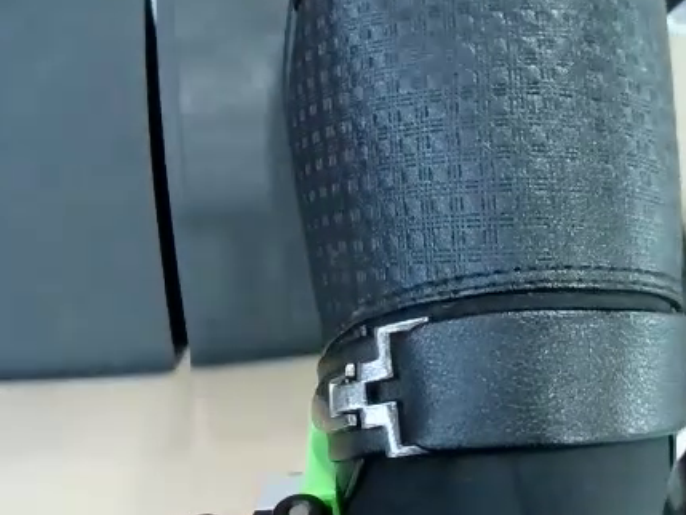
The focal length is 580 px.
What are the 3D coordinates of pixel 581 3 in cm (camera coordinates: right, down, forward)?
(4.1, -4.4, 8.8)

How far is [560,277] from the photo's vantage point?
87mm

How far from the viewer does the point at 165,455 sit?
1.229ft

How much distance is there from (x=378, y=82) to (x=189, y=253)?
0.234 m

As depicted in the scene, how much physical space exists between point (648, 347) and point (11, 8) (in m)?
0.337

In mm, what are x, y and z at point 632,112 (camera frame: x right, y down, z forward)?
(50, -25, 90)

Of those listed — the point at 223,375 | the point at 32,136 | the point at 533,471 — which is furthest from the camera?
the point at 223,375

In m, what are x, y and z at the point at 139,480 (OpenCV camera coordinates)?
(-0.144, 0.156, 0.371)

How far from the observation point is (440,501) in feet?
0.289

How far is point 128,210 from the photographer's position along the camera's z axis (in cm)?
30.1

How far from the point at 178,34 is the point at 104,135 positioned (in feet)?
0.219

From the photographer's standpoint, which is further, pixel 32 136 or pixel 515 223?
pixel 32 136

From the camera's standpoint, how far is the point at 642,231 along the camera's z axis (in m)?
0.090

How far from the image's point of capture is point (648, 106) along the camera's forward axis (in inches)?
3.59

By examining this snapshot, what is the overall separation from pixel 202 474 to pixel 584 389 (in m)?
0.349

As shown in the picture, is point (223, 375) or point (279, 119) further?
point (223, 375)

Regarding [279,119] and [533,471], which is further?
[279,119]

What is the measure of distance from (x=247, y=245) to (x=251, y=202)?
2.4cm

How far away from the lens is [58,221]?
297mm

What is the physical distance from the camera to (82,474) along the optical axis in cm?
36.6

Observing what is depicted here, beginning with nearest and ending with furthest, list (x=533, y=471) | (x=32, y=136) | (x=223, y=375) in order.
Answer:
1. (x=533, y=471)
2. (x=32, y=136)
3. (x=223, y=375)

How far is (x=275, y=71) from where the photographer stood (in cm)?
29.7

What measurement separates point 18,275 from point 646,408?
1.049 feet
